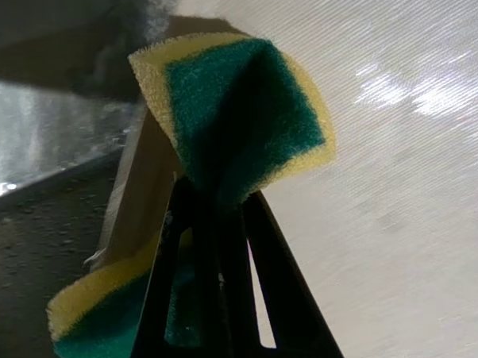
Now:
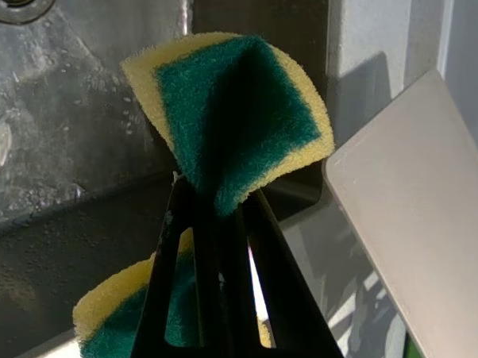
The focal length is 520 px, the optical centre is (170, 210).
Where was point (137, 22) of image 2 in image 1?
out of view
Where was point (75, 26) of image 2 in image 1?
out of view
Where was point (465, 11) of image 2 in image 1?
out of view
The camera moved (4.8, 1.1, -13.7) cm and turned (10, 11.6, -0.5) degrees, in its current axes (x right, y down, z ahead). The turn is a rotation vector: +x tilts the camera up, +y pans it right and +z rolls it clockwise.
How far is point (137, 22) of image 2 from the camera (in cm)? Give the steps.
Match in image 1: out of view, so can't triangulate
Estimated depth ≈ 62.7 cm
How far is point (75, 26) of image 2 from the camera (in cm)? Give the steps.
Match in image 1: out of view, so can't triangulate
Estimated depth ≈ 57.2 cm
